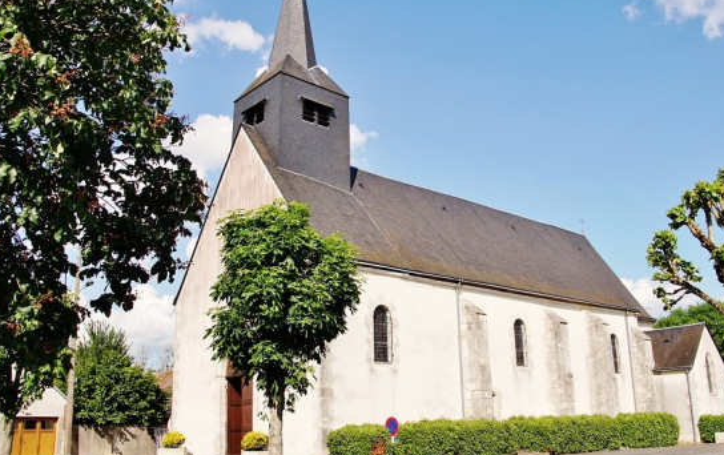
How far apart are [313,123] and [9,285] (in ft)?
60.0

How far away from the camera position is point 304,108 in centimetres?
2490

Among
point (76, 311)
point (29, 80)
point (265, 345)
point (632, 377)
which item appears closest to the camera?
point (29, 80)

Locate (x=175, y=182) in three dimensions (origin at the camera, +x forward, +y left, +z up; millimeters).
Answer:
(8370, 2173, 521)

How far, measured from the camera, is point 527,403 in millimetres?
27303

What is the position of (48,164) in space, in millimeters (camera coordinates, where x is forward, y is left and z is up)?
(6794, 2943, 597)

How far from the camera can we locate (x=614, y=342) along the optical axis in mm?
33221

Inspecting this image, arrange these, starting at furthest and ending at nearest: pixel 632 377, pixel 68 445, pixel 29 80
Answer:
pixel 632 377, pixel 68 445, pixel 29 80

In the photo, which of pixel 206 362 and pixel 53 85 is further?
pixel 206 362

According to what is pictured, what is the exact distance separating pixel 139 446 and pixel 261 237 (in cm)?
2145

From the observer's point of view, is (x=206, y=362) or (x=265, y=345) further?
(x=206, y=362)

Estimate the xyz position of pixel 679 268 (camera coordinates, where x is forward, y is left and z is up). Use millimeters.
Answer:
(14518, -6537, -836)

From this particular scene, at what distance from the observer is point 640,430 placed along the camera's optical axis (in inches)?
1150

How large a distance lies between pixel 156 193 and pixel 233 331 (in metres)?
4.92

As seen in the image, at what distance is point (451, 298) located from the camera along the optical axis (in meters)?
25.2

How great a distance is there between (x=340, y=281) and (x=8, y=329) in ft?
21.9

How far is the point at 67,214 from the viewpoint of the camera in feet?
21.6

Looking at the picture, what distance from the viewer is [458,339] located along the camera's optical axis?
2478 cm

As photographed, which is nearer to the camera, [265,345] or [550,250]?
[265,345]

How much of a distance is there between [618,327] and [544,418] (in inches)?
408

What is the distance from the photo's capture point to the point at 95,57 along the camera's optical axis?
24.8ft

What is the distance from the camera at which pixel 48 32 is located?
7.54 meters

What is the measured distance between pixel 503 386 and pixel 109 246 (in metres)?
20.8
